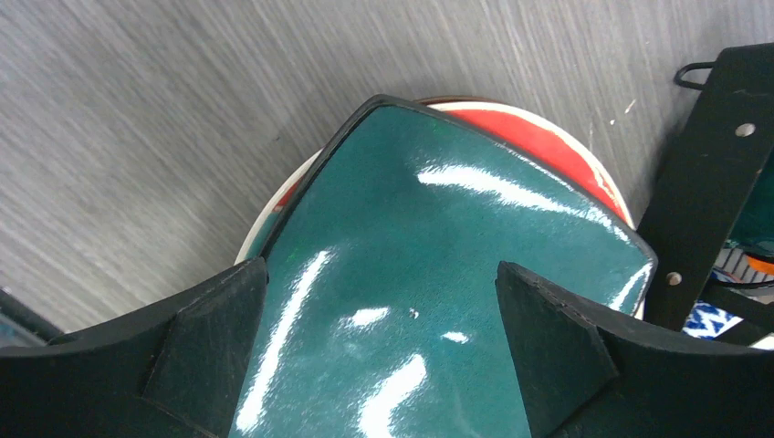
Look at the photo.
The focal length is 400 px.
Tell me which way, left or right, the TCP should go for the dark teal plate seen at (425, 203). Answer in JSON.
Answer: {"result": "right"}
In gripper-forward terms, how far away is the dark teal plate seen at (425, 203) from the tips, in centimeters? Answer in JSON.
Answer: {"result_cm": 2.9}
